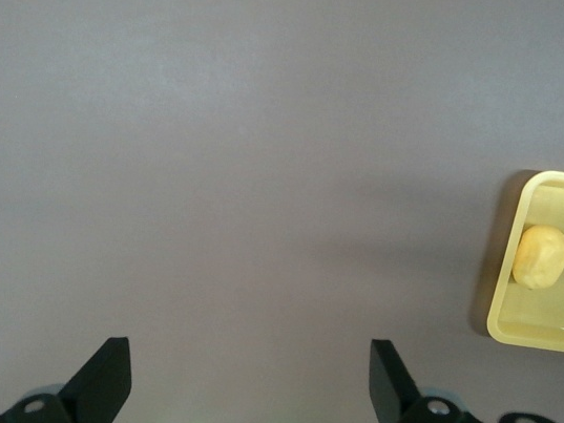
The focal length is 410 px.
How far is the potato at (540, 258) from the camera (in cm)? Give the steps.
Real span ≈ 8.8 cm
Edges: (530, 287), (552, 227)
Span in the image = sqrt((552 - 530)^2 + (287 - 227)^2) = 64 px
Depth = focal length * real span / span in the image = 410 * 8.8 / 64 = 56.4 cm
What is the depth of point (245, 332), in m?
0.642
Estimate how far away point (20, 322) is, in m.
0.666
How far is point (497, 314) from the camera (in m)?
0.591
